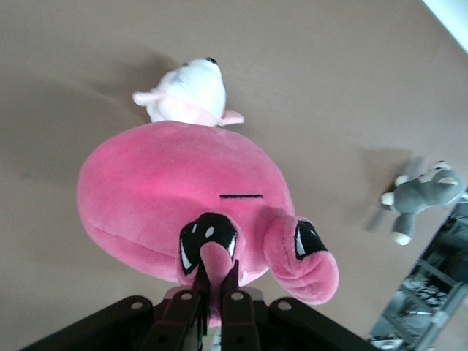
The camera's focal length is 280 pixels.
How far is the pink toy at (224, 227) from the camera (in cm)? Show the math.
True size: about 18.8 cm
Edges: (103, 144), (328, 300)
Size in pixels = sqrt((328 - 103)^2 + (300 - 144)^2) = 274 px
Depth = focal length * true size / size in pixels = 280 * 18.8 / 274 = 19.2 cm
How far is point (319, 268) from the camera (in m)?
0.163
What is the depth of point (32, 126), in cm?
47.1
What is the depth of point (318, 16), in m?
0.589
